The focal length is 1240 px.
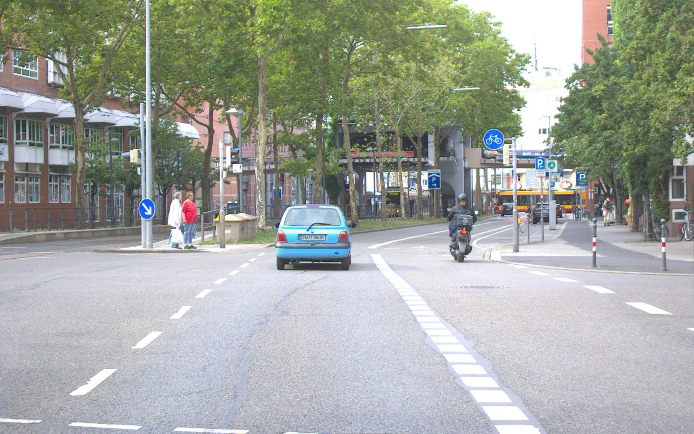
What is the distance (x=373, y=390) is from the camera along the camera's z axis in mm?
9586

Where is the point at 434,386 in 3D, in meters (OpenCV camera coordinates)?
(0.71, 1.36, 9.77)

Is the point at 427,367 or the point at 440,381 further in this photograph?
the point at 427,367

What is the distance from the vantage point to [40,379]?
33.1ft

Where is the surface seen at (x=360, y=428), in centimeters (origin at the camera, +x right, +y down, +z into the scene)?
(11, 140, 809)

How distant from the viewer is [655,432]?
26.1 ft

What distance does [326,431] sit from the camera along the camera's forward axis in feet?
26.0

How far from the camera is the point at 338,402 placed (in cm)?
913

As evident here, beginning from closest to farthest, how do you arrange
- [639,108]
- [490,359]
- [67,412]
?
1. [67,412]
2. [490,359]
3. [639,108]

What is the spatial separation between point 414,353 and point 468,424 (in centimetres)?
353

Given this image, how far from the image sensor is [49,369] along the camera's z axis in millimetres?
10712

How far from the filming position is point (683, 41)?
3393cm

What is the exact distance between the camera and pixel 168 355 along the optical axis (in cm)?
1168

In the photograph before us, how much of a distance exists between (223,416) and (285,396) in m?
0.87

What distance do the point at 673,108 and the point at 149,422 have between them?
98.3 feet

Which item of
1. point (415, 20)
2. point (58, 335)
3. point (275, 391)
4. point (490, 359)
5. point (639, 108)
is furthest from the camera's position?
point (415, 20)

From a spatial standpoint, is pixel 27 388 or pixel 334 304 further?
pixel 334 304

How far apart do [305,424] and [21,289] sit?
1241cm

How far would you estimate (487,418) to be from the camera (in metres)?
8.38

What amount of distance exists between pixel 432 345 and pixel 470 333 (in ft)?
3.56

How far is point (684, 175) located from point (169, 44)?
3450cm

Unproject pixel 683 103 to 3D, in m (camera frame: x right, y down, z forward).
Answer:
(9.39, -2.99, 34.31)

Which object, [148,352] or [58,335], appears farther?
[58,335]
